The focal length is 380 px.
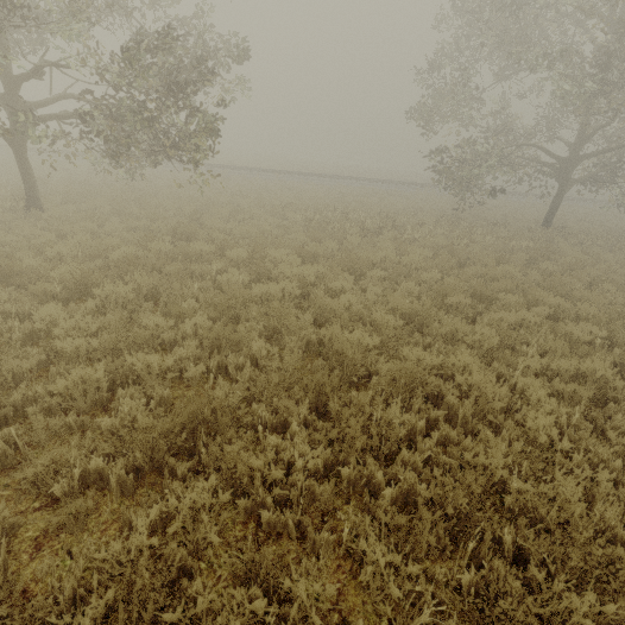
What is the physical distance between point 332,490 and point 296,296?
4.80 metres

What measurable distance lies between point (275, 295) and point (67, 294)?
155 inches

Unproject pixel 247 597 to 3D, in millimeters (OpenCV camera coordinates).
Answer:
(-487, 2104, 2915)

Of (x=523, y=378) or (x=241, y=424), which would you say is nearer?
(x=241, y=424)

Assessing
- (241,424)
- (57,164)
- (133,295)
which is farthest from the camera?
(57,164)

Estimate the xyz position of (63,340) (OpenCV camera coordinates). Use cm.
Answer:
(-373, 41, 554)

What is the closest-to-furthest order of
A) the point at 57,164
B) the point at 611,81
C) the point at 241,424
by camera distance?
the point at 241,424
the point at 611,81
the point at 57,164

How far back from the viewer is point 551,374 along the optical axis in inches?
256

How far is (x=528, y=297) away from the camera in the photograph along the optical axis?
9.60 m

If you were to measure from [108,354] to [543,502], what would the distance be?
557cm

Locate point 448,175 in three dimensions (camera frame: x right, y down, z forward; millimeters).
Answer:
(6619, -6748, 18616)

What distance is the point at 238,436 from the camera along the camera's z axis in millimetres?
4338

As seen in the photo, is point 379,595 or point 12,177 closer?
point 379,595

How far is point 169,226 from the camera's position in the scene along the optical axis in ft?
38.4

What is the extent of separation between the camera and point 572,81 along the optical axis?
51.3ft

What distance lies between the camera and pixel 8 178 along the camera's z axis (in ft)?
55.8

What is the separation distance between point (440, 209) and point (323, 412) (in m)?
20.4

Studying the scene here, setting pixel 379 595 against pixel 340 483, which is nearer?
pixel 379 595

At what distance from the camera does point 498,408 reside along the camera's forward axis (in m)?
5.07

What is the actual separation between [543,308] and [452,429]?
523 cm

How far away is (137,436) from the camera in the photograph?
12.5ft

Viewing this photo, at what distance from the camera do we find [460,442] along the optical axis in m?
5.03

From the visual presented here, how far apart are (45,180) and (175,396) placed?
1624 centimetres
